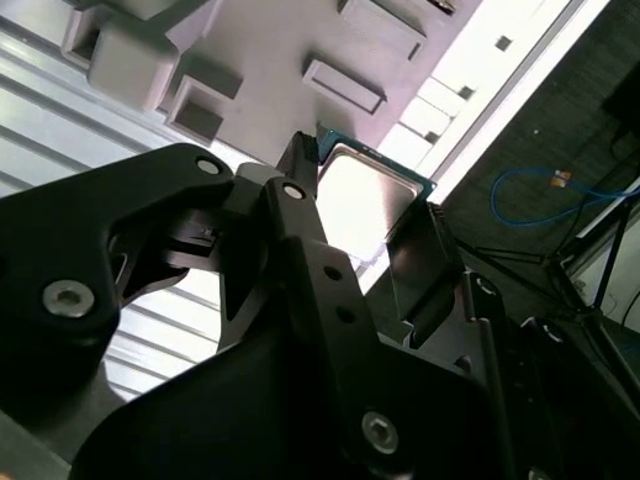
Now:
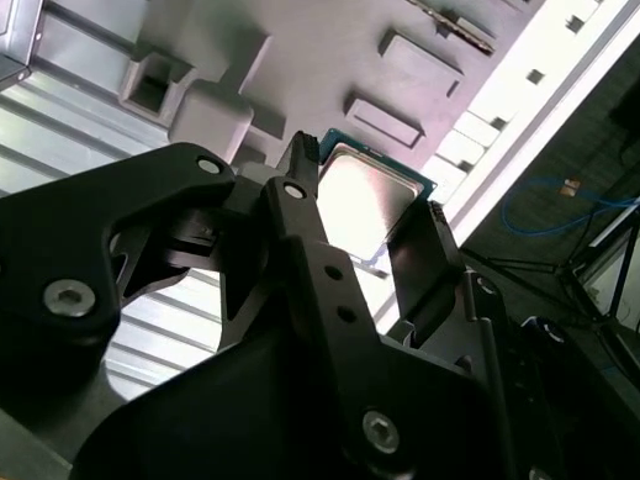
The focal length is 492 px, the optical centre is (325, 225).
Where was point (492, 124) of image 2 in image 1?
[459, 92]
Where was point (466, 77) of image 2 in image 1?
[428, 39]
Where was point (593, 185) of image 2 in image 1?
[584, 177]
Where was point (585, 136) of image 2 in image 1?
[576, 126]
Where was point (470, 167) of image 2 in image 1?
[436, 137]
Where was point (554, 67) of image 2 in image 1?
[521, 32]
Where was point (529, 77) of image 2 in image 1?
[498, 44]
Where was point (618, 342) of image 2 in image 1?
[602, 334]
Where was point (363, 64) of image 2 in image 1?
[321, 23]
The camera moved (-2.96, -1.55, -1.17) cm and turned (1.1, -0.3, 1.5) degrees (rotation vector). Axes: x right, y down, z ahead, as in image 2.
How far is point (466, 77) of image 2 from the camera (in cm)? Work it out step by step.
Same point in image 1: (428, 39)
Lens distortion: small
Corrected for the turn = (428, 39) rotated by (-1.1, 0.3, -1.5) degrees = (425, 47)
Shift in x = 425 − 466 = -41 px
Pixels from centre = 425 − 325 = 100 px
Depth = (focal length × move right − pixels from centre × move ahead) ÷ shift = (492 × (-2.96) − 100 × (-1.17)) ÷ (-41) = (-1456.32 − (-117)) ÷ (-41) = -1339.32 ÷ (-41) = 32.7 cm
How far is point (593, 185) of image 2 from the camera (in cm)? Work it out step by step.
Same point in image 1: (584, 177)
Lens distortion: small
Corrected for the turn = (584, 177) rotated by (-1.1, 0.3, -1.5) degrees = (586, 180)
Shift in x = 586 − 593 = -7 px, too small to triangulate
Estimated depth ≈ 135.0 cm
